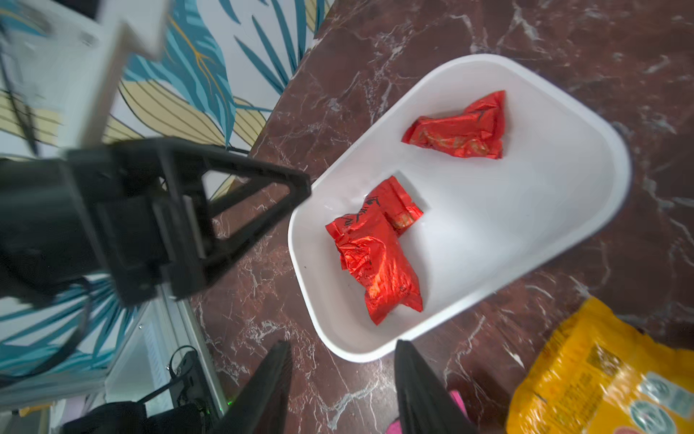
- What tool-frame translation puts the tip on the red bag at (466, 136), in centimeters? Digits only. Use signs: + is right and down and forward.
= (11.4, -4.7, 16.9)
